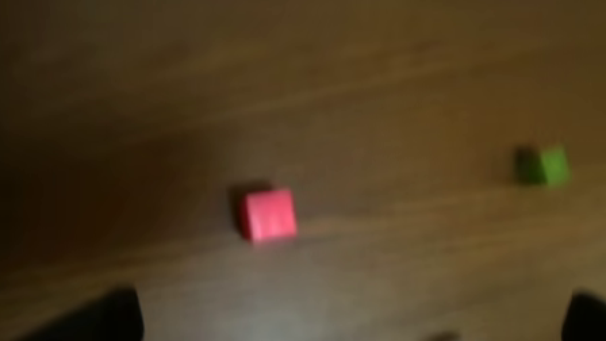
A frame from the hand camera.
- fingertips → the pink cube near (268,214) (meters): 0.159
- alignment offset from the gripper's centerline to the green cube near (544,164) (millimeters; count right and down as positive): (141, 87)
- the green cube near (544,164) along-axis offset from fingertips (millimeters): 244
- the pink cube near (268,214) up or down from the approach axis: down
